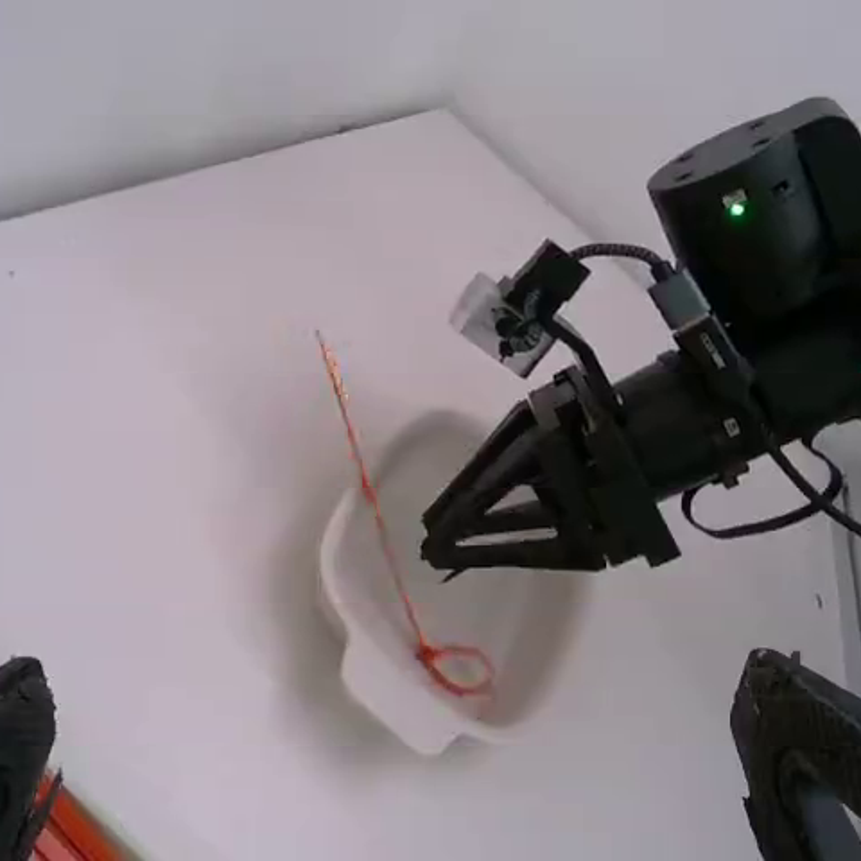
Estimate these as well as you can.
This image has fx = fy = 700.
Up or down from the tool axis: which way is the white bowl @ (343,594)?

down

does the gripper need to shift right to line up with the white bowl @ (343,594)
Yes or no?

no

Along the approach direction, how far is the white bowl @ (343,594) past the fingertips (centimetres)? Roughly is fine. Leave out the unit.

18

